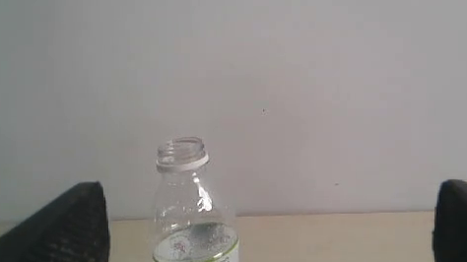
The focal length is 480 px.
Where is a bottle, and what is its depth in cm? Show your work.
Pixel: (193, 232)
Edges: (152, 243), (236, 234)
Size in the image = sqrt((236 - 152)^2 + (243 - 234)^2) = 84 px
Real size: about 6.6 cm
Distance = focal length * real size / size in the image = 480 * 6.6 / 84 = 37.7 cm
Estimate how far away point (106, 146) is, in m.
0.79
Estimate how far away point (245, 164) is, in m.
0.76
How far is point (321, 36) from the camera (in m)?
0.68
